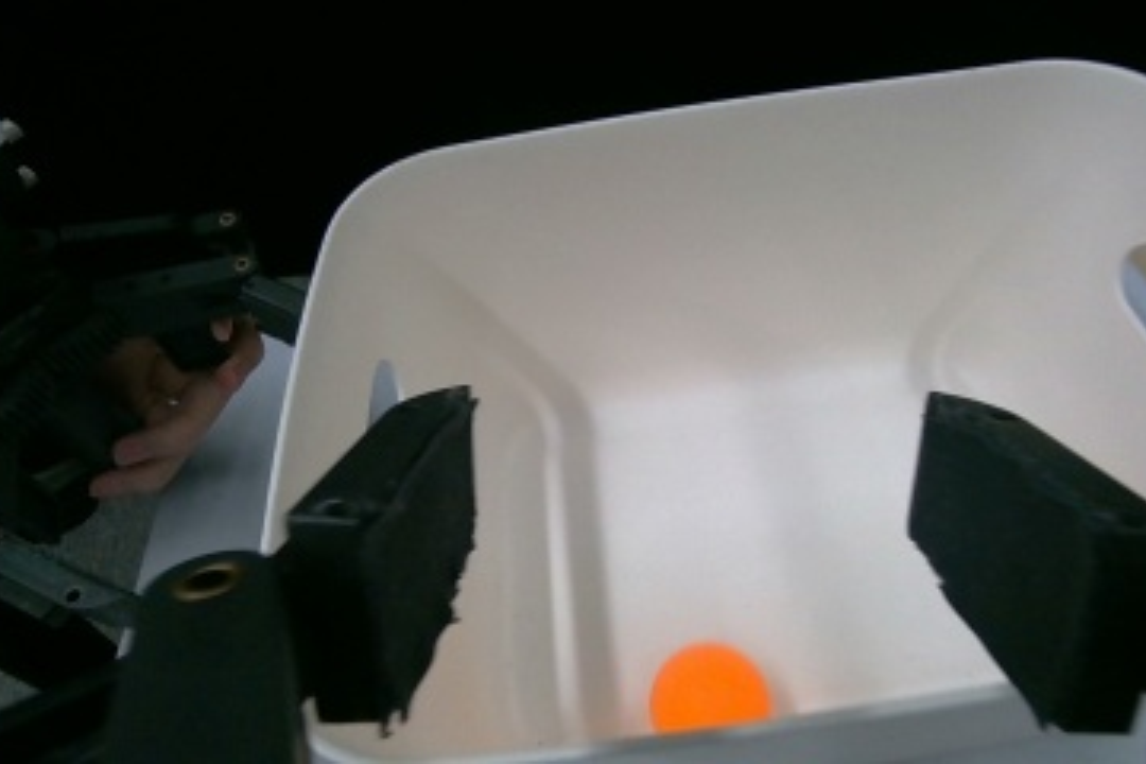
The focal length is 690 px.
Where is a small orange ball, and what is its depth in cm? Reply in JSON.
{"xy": [708, 692], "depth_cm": 23.2}
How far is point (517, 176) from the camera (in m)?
0.231
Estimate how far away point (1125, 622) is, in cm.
6.9
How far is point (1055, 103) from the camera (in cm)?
22.6
